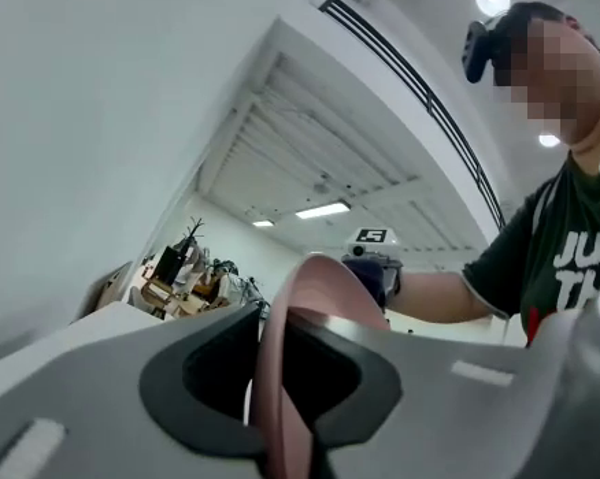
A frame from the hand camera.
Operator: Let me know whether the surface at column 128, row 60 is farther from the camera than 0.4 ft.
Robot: Yes.
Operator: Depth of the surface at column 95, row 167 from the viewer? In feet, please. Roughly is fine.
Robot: 1 ft.
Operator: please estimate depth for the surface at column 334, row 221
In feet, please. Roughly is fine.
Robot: 13 ft.
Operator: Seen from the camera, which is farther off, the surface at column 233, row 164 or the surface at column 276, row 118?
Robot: The surface at column 233, row 164.
